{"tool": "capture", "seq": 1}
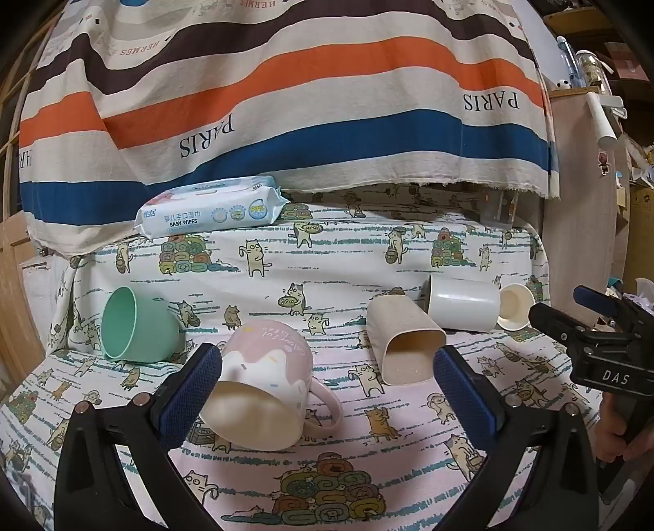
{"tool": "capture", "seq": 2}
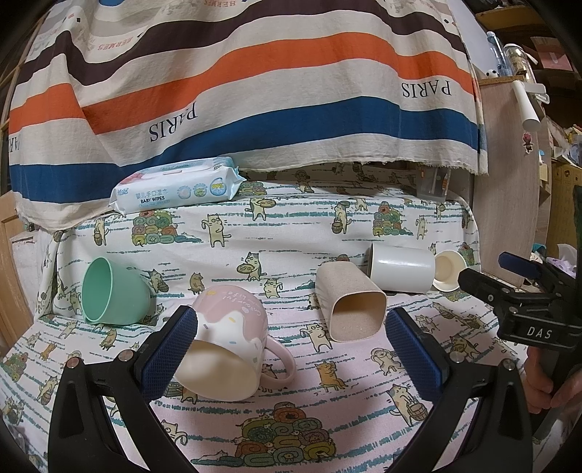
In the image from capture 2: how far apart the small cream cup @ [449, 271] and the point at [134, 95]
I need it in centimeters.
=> 68.6
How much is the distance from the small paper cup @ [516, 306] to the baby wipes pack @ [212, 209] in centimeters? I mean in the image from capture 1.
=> 51.2
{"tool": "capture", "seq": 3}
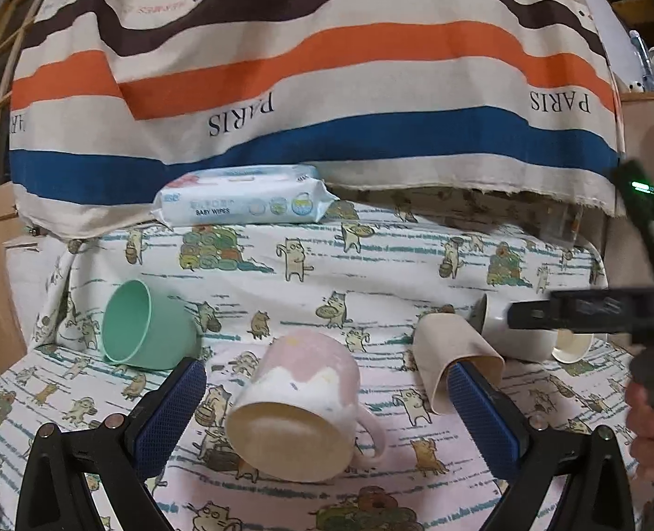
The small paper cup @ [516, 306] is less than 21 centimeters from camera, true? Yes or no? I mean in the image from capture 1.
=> no
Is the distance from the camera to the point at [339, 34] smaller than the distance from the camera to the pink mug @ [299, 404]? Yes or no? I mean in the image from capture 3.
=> no
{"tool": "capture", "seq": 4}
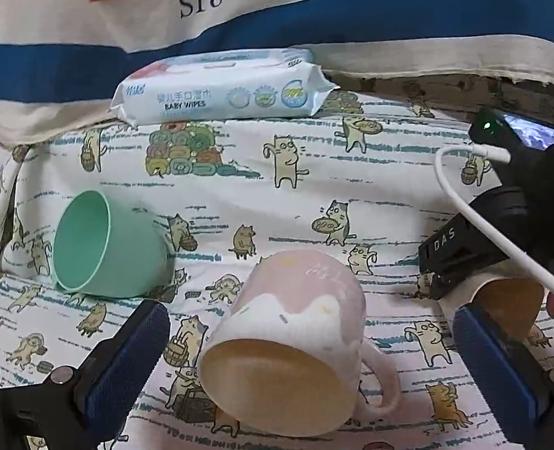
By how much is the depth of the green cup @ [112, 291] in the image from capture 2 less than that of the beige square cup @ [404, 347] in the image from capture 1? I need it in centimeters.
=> 8.7
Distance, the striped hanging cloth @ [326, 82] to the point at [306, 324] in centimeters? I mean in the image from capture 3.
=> 32.2
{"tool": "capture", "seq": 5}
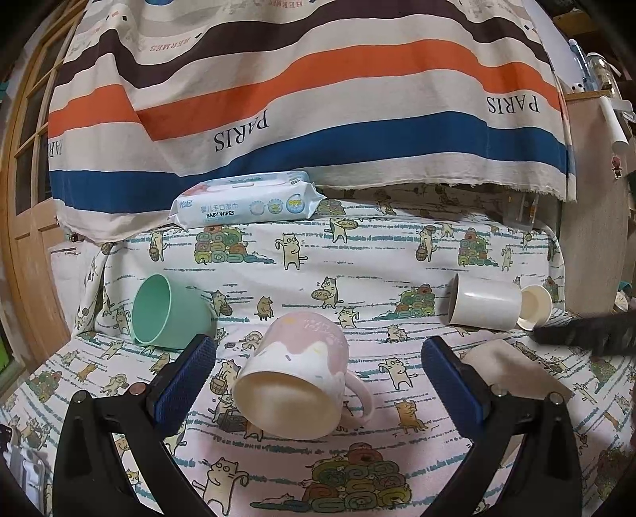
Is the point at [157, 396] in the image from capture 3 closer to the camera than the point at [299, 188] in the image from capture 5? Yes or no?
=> yes
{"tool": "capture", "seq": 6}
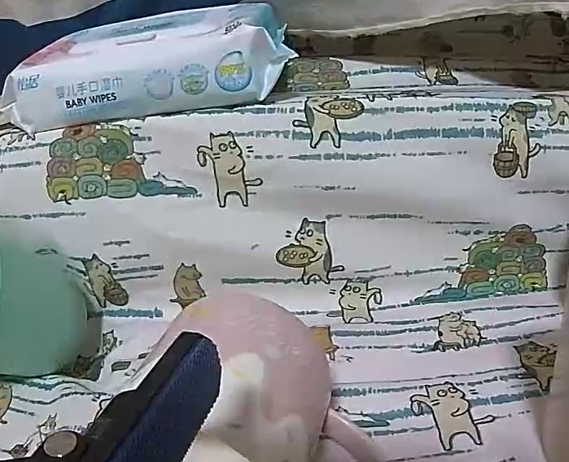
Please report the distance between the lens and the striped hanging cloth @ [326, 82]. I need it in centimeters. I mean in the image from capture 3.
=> 33.2
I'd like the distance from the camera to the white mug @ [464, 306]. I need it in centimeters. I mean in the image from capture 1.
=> 31.5
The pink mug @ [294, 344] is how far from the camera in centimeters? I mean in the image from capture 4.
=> 13.9
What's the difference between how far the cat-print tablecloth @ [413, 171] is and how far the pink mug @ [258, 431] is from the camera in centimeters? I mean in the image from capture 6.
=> 16.7
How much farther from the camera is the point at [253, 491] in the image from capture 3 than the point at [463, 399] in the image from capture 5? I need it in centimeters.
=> 8.3
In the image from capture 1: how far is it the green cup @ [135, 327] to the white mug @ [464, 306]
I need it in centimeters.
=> 41.9
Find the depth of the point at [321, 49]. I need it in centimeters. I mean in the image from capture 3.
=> 31.4
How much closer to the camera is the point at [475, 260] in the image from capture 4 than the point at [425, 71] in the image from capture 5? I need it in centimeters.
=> 7.4
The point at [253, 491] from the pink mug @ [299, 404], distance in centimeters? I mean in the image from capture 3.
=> 8.8
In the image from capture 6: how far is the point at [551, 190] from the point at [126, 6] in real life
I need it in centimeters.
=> 38.8
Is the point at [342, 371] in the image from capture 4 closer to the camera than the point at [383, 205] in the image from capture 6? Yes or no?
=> yes
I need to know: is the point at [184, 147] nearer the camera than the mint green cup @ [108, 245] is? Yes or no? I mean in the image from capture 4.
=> no
